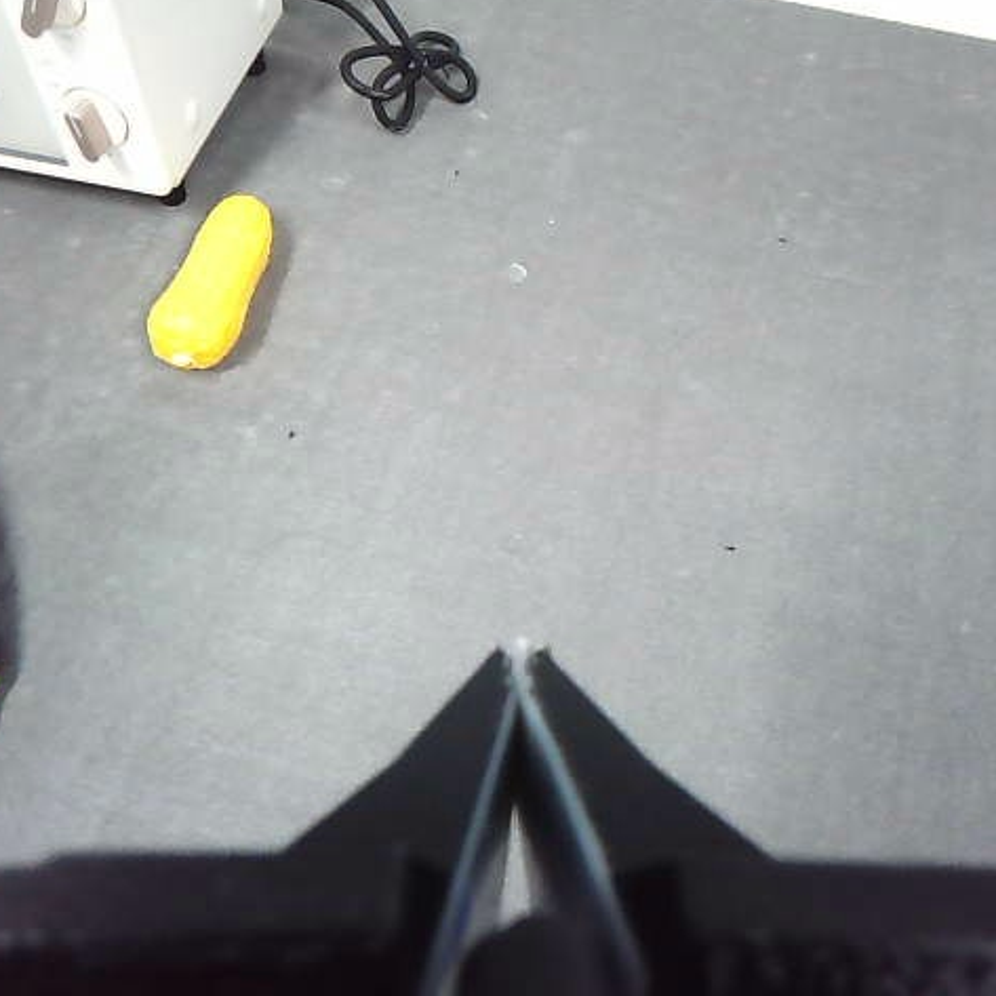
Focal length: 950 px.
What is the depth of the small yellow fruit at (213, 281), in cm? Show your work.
True size ≈ 4.2 cm
Edge pixels: (183, 263), (250, 303)
Size in pixels = sqrt((250 - 183)^2 + (303 - 263)^2) = 78 px
Depth = focal length * true size / size in pixels = 950 * 4.2 / 78 = 51.2 cm
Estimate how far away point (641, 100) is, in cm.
69.5
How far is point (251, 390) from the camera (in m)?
0.537
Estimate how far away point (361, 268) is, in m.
0.591
